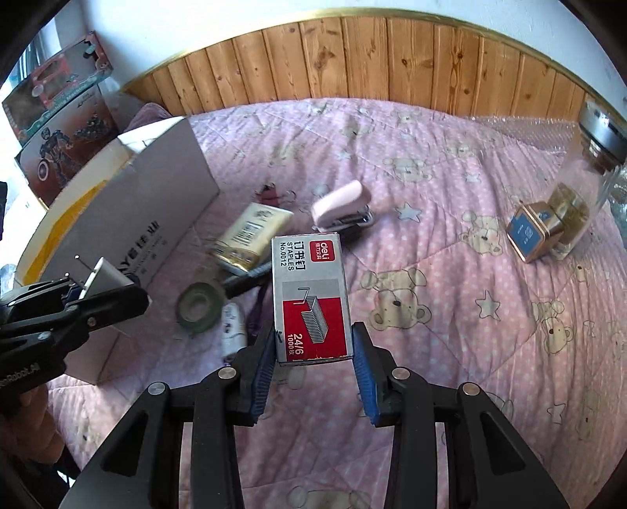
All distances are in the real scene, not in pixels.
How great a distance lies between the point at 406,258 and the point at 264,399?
173mm

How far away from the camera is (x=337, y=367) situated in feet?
0.534

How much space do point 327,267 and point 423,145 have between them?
308mm

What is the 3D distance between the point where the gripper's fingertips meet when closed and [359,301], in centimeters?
7.1

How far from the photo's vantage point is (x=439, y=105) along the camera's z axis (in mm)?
374

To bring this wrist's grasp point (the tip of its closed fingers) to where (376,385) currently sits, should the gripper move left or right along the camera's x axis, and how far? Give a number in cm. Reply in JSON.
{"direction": "right", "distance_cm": 2.0}

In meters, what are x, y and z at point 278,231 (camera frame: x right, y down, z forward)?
(-0.032, -0.031, 0.214)

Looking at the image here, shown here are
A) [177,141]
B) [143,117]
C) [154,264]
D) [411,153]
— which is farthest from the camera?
[143,117]

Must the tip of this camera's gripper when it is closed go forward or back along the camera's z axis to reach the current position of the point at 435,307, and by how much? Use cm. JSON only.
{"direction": "forward", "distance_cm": 4.7}

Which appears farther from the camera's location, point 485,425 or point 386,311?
point 386,311

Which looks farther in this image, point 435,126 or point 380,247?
point 435,126

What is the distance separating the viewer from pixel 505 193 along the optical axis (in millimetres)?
236

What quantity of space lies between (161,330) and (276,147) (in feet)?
1.011

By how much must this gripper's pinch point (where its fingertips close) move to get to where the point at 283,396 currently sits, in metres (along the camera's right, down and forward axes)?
(-0.023, 0.058, 0.026)

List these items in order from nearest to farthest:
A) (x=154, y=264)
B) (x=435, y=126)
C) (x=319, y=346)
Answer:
(x=319, y=346), (x=154, y=264), (x=435, y=126)

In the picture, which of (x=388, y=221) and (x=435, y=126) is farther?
(x=435, y=126)

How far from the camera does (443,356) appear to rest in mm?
154

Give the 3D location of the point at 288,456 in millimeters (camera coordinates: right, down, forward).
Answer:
(-17, 134, 129)

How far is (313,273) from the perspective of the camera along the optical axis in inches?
4.83

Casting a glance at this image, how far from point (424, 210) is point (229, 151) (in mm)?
332

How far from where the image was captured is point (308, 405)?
5.89 inches

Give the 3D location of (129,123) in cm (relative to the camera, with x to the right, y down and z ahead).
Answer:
(-70.0, -53.9, 59.2)

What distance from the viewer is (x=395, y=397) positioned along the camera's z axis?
6.9 centimetres

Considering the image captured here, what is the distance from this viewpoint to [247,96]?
510mm

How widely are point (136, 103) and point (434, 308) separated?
105.1cm

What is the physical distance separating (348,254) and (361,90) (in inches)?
16.83

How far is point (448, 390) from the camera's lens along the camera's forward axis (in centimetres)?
6.9
